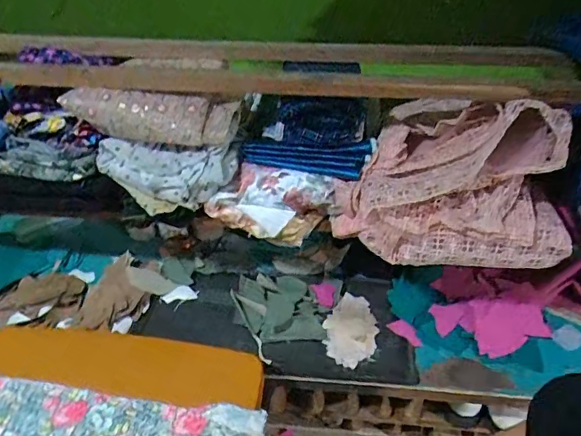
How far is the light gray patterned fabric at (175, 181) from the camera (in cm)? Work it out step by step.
Endpoints: (95, 160), (238, 168)
True size ≈ 22.0 cm
Size in the image = √((238 − 95)² + (168 − 160)²) = 143 px
Focal length ≈ 470 px
Depth = focal length × true size / size in the image = 470 × 22.0 / 143 = 72.3 cm
